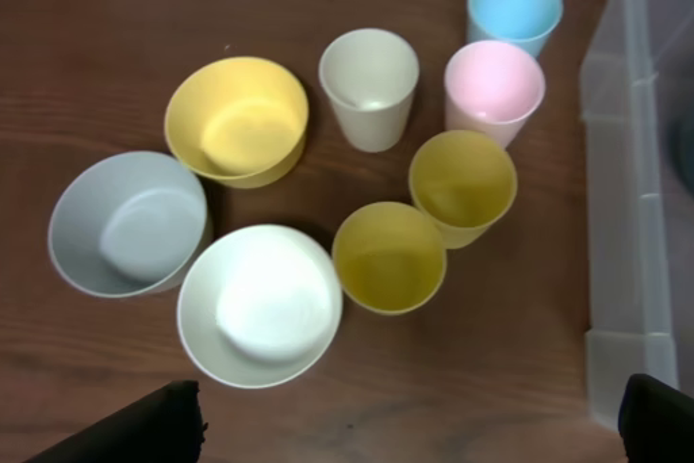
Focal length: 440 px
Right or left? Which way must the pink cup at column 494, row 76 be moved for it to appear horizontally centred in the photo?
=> left
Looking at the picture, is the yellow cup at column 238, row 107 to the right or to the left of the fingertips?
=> left
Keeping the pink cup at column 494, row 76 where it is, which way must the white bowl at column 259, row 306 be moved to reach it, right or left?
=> right
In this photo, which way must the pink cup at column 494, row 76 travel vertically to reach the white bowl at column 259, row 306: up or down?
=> down
